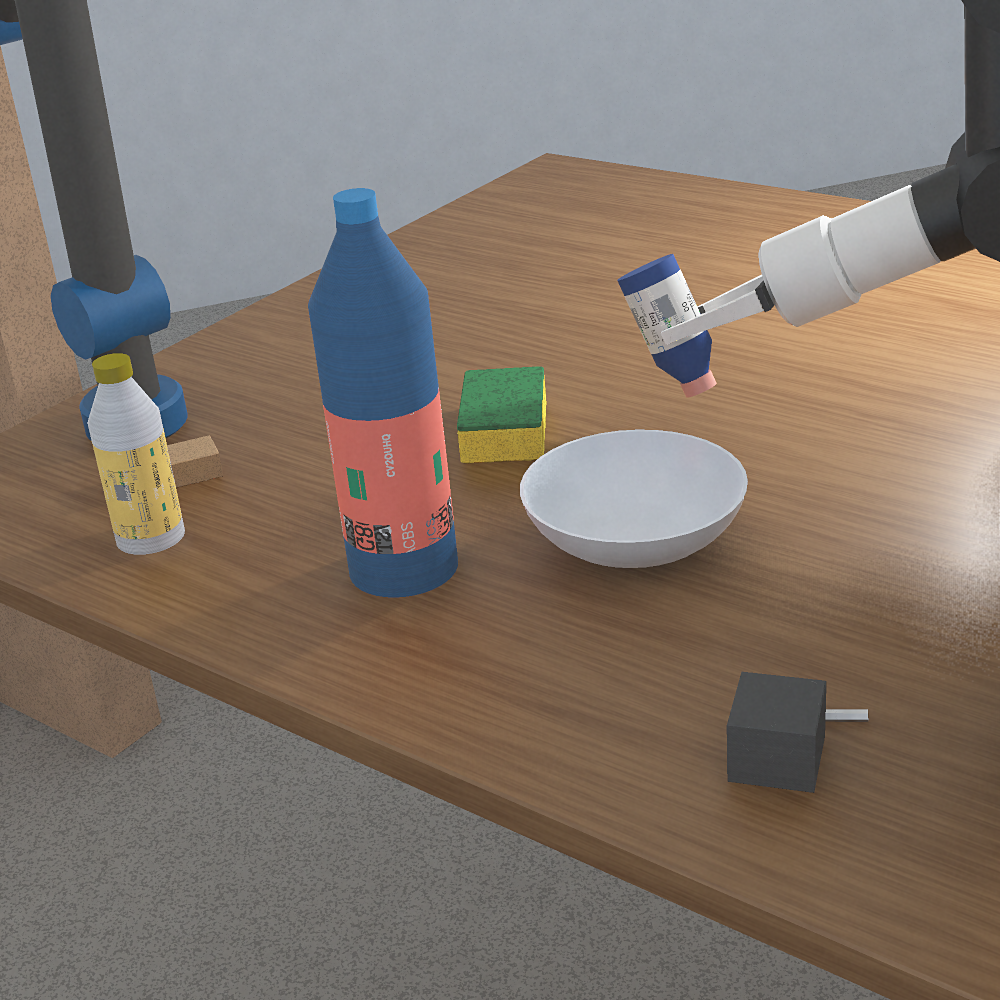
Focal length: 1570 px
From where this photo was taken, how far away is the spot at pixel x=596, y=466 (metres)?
The camera is 1.32 m from the spot at pixel x=596, y=466.
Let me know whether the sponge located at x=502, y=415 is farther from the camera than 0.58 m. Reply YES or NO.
YES
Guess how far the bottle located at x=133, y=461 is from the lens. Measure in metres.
The depth is 1.27 m.
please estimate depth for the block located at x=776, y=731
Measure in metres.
0.97 m or so.
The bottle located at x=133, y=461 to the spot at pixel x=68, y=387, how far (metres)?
It comes to 1.10 m.
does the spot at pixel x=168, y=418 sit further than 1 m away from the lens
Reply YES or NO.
YES
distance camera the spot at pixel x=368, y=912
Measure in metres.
That's 2.22 m.
